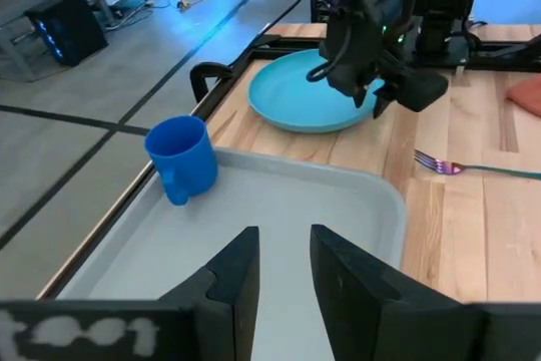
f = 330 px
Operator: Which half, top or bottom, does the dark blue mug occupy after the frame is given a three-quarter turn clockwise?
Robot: bottom
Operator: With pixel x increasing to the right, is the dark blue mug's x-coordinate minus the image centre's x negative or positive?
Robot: negative
